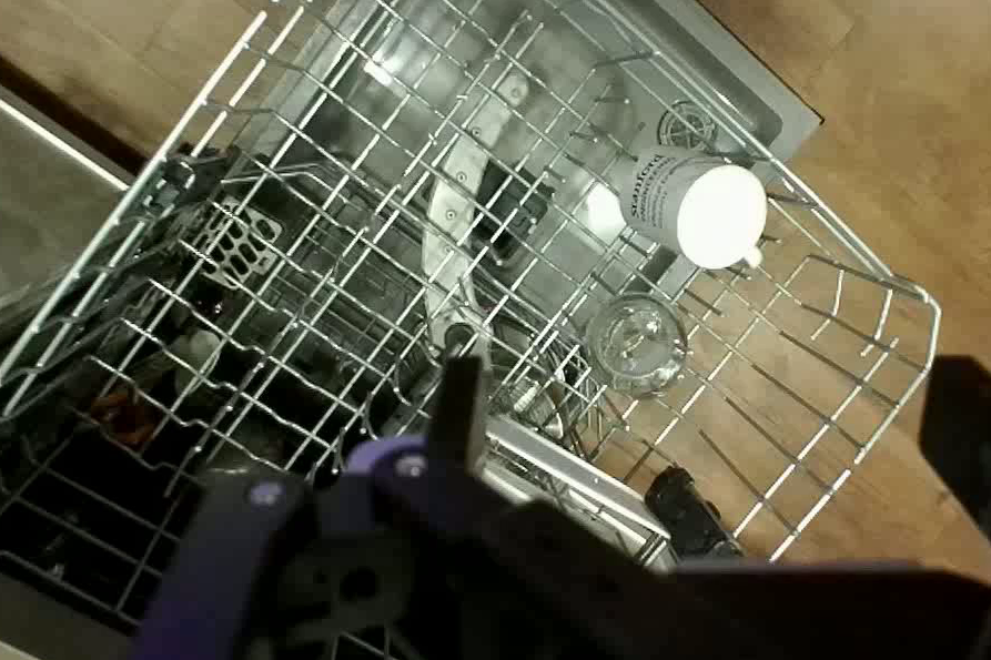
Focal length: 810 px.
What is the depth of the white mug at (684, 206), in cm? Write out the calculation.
Physical size: about 11.9 cm
Edges: (620, 198), (766, 218)
Size in the image = sqrt((766 - 620)^2 + (218 - 198)^2) = 147 px
Depth = focal length * physical size / size in the image = 810 * 11.9 / 147 = 65.6 cm
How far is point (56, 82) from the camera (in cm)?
119.7
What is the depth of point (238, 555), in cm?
9.6
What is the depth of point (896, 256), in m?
1.429
